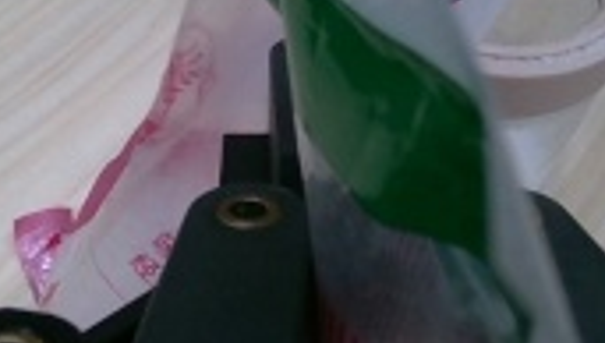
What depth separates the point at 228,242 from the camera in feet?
0.25

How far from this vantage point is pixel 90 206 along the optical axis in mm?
238

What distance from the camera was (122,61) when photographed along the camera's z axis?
10.85 inches

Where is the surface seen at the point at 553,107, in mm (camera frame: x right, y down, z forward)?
(58, -15, 178)

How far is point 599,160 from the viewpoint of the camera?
10.51 inches

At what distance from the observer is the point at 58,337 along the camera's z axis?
0.07 meters

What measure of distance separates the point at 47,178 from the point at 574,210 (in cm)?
17.3

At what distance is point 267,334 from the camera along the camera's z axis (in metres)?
0.07

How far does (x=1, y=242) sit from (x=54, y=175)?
2.7 cm

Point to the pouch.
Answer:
(398, 44)

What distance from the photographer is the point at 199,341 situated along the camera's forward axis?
6.4cm

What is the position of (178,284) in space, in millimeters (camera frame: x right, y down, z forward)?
(-11, 10, 71)

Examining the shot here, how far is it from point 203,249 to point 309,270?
0.01 m

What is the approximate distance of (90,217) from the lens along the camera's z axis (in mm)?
234
